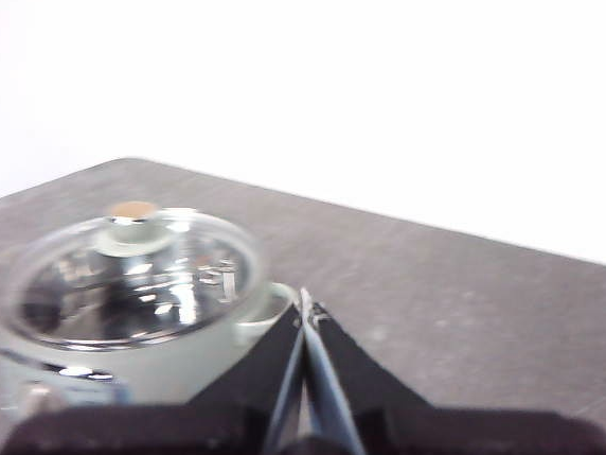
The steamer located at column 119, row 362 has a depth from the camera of 36 centimeters.
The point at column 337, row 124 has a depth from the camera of 88 centimeters.
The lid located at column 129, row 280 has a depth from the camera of 53 centimeters.
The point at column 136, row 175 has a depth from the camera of 104 centimeters.
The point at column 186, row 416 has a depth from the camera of 6 centimeters.
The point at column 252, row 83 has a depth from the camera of 93 centimeters.
